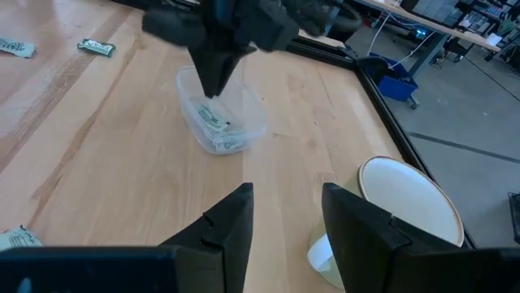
Q: Given the gripper's current pointing direction, how far ahead of the fingertips is the mug at (x=387, y=181), in cm? Number only.
A: 10.5
Q: Is the mug at (x=387, y=181) on the gripper's right or left side?
A: right
